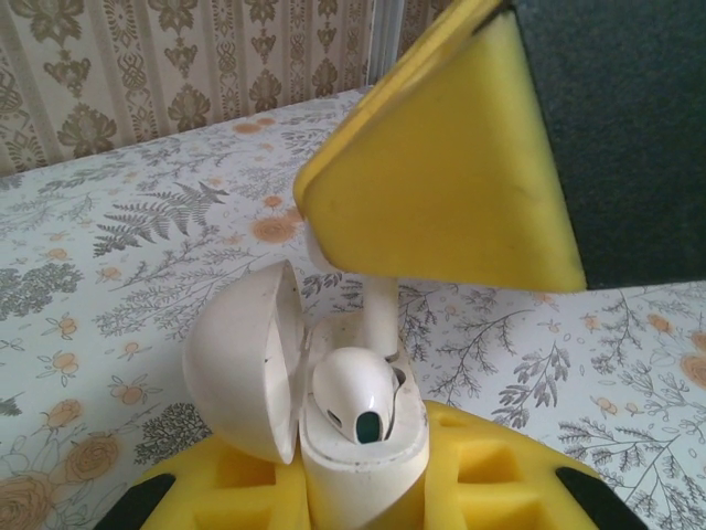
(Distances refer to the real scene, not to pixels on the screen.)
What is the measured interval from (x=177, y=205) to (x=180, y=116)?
219 mm

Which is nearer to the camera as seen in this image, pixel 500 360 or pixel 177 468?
pixel 177 468

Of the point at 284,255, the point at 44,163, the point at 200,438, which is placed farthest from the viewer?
the point at 44,163

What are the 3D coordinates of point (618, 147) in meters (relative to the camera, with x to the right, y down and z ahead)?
(0.031, -0.014, 0.050)

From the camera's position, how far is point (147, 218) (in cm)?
43.8

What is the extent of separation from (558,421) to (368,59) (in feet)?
2.554

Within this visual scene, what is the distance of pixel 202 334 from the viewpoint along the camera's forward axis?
6.4cm

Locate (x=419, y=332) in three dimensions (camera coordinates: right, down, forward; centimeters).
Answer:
(5.1, 5.4, 34.9)

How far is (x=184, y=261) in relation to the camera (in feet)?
1.281

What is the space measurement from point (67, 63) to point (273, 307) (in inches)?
22.29

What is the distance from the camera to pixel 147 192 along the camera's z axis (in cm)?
47.4

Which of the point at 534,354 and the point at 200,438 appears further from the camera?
the point at 534,354

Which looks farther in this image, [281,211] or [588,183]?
[281,211]

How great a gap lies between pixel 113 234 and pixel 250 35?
395 millimetres

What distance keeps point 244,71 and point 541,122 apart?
0.698 meters

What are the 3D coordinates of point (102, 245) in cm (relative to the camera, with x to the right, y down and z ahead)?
(-23.7, -1.9, 39.6)

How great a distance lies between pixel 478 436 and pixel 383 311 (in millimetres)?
26

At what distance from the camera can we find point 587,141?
0.050m

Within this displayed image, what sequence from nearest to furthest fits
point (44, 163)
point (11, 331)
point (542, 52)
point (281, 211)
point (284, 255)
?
point (542, 52), point (11, 331), point (284, 255), point (281, 211), point (44, 163)

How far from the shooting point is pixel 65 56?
47.4 centimetres

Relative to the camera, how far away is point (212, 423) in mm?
61

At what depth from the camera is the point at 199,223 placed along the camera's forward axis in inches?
17.24

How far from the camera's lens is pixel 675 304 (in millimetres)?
408
